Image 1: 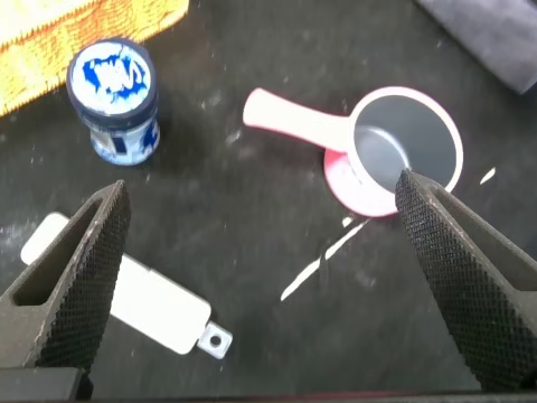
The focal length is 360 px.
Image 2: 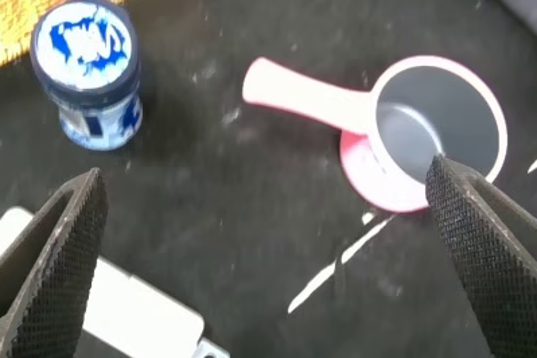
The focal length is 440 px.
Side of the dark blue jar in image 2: left.
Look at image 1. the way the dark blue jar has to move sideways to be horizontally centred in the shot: right.
